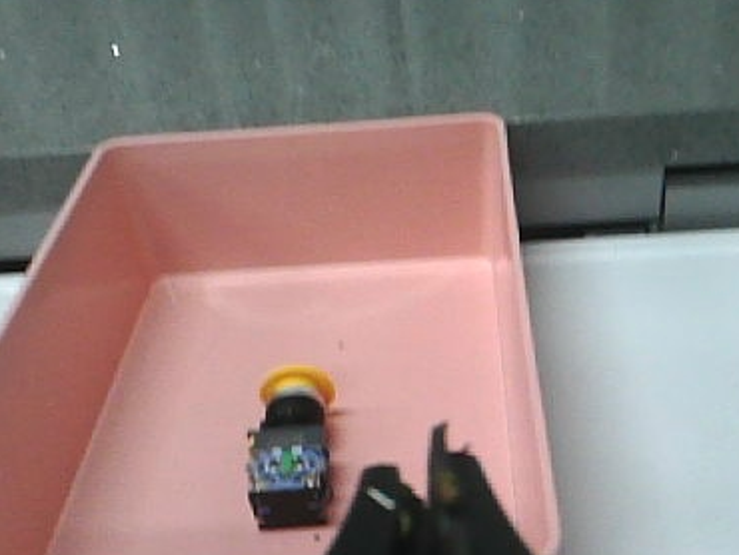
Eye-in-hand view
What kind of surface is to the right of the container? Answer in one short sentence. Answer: It is a plain, smooth white surface.
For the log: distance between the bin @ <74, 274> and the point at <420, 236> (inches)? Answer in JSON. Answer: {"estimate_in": 8.1}
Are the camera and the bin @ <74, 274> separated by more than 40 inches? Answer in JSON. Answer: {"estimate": false}
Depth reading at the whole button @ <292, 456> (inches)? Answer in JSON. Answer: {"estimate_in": 18.3}
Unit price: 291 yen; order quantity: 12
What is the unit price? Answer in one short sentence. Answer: The unit price is 291 yen.
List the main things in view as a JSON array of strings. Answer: ["pink tray", "push button switch with a yellow top and black body", "black gripper fingers", "white surface", "grey-green backdrop"]
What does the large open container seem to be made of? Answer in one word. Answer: Plastic
